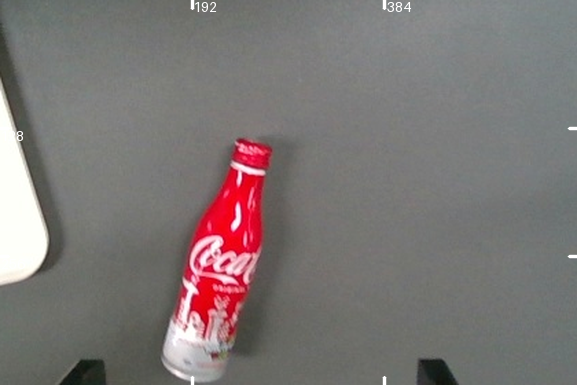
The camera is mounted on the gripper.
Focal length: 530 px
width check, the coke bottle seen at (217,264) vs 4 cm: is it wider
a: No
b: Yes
b: Yes

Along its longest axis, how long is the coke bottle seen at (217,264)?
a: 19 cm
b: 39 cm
a: 19 cm

